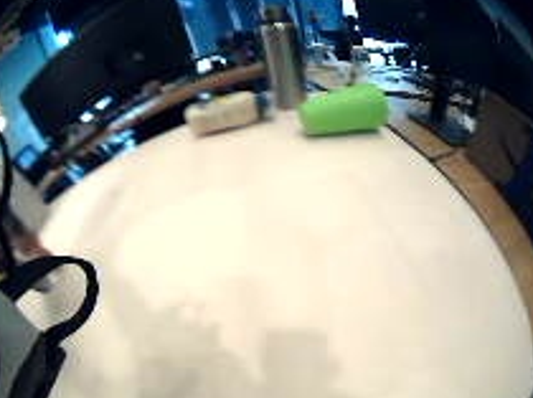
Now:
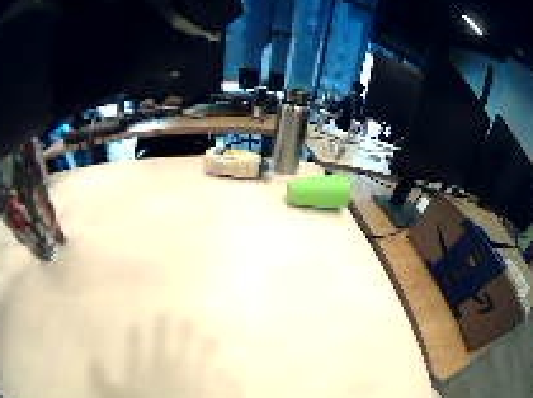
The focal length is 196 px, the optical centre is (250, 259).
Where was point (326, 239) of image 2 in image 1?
[374, 170]
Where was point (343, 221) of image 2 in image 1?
[389, 144]
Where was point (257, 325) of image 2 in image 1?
[301, 327]
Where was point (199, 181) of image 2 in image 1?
[192, 148]
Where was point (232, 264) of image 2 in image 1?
[247, 237]
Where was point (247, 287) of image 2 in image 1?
[275, 267]
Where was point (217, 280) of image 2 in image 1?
[228, 265]
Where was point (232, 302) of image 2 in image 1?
[255, 297]
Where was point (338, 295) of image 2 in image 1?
[417, 248]
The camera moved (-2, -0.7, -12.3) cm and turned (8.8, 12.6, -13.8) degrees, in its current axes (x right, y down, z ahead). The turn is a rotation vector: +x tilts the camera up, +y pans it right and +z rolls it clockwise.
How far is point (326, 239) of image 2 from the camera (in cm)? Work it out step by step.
In image 1: (374, 170)
Lens distortion: too large to triangulate
Depth by eye ~ 43.4 cm
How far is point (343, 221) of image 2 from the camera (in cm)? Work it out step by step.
In image 1: (389, 144)
Lens distortion: too large to triangulate
Depth by eye ~ 49.5 cm
